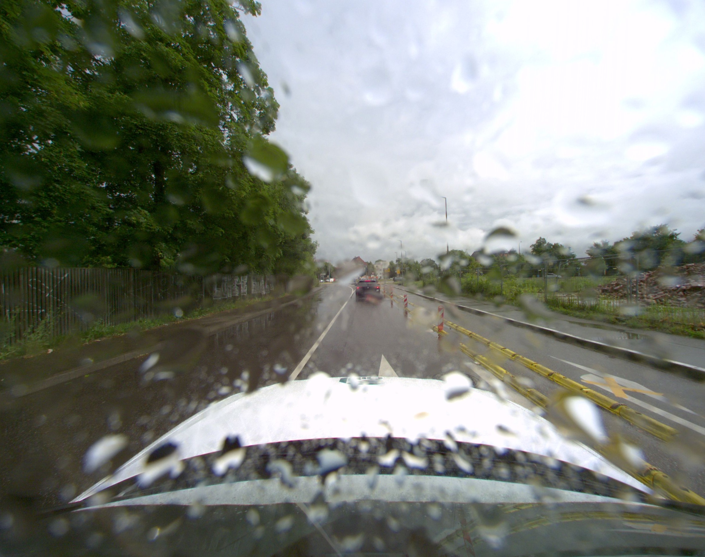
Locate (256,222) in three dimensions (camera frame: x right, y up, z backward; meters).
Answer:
(-4.21, 2.24, -10.95)

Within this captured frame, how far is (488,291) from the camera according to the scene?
16.3m

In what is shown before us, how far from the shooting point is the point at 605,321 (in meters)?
7.99

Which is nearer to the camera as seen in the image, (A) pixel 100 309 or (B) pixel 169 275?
(A) pixel 100 309

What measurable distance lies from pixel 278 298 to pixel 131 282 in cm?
1423

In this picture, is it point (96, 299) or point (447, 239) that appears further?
point (447, 239)

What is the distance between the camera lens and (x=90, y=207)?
6604mm

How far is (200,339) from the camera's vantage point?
7980mm

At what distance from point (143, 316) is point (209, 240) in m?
3.47

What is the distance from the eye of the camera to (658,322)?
684 centimetres

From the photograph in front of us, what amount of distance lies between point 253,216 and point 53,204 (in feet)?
18.4

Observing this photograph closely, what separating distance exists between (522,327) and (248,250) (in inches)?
441

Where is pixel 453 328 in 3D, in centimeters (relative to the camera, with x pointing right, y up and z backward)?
(286, -152, -785)

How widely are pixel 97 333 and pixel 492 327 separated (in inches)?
451

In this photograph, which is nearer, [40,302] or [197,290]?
[40,302]

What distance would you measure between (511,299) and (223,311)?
14727 millimetres

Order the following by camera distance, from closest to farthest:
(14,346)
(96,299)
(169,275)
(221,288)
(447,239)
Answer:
(14,346)
(96,299)
(169,275)
(221,288)
(447,239)

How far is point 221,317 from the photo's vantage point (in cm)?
1208

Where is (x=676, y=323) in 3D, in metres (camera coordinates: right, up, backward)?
(7.89, -1.13, -6.53)

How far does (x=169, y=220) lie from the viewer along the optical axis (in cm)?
846

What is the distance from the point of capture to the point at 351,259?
2957 inches

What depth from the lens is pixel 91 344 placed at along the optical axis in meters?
6.68

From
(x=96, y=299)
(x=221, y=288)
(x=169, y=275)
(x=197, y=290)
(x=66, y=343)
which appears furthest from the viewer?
(x=221, y=288)
